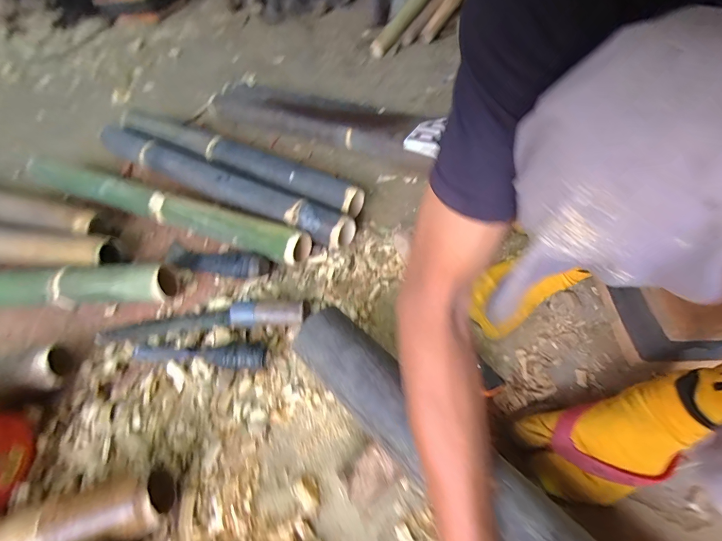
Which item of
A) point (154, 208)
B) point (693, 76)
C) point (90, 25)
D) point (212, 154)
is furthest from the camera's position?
point (90, 25)

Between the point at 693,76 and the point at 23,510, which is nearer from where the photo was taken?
the point at 693,76

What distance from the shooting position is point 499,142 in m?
0.20

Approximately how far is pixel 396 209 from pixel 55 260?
0.58 metres

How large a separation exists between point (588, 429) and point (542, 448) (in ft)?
0.17

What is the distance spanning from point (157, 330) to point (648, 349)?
652 millimetres

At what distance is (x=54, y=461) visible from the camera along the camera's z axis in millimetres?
431

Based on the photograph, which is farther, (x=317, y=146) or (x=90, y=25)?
(x=90, y=25)

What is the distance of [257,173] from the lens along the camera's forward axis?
2.043 ft

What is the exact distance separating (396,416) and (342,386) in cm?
6.5

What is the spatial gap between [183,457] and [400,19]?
1.08 meters

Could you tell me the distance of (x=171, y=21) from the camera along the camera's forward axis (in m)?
1.27

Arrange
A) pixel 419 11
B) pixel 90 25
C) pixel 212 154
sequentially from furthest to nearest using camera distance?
pixel 90 25 → pixel 419 11 → pixel 212 154

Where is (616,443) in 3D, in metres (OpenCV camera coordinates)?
(0.259, 0.176, 0.351)

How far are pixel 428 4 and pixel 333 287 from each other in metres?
0.86

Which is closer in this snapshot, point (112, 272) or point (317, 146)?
point (112, 272)

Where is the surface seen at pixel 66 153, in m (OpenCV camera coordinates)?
(-0.756, -0.301, 0.886)

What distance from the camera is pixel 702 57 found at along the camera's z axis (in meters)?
0.12

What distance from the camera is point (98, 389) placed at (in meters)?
0.46

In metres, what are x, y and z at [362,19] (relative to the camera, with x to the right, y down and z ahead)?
(0.005, -0.749, 1.027)

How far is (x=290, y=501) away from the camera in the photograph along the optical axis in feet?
1.25

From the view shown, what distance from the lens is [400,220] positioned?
0.61 m

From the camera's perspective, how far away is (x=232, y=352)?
461 millimetres
